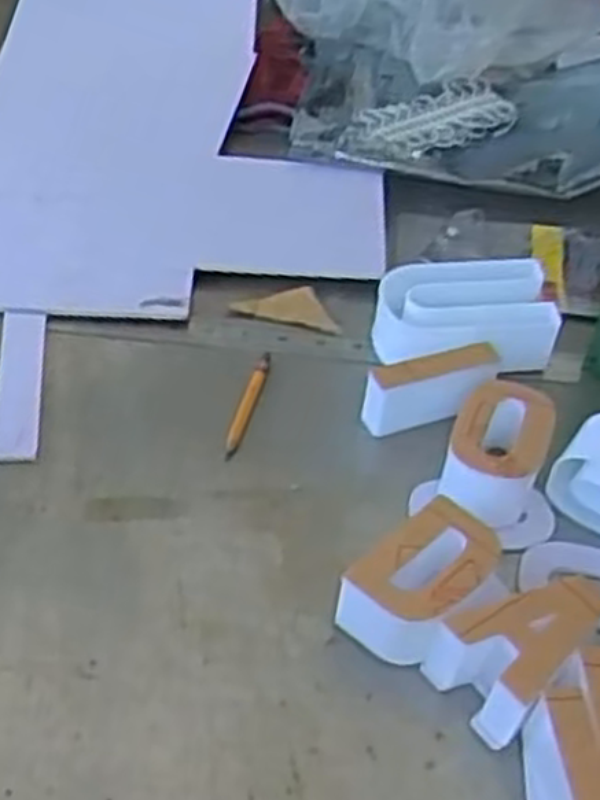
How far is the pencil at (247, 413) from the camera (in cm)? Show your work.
Opposite edges: (268, 353), (225, 459)
Real span across the view ≈ 7.3 cm
Span in pixels = sqrt((268 - 225)^2 + (459 - 353)^2) = 114 px
Focal length ≈ 1080 px
Depth = focal length * real span / span in pixels = 1080 * 7.3 / 114 = 69.2 cm
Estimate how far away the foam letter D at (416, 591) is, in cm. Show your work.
Opposite edges: (356, 642), (485, 524)
Real span across the view ≈ 9.3 cm
Span in pixels = sqrt((485 - 356)^2 + (642 - 524)^2) = 175 px
Depth = focal length * real span / span in pixels = 1080 * 9.3 / 175 = 57.4 cm
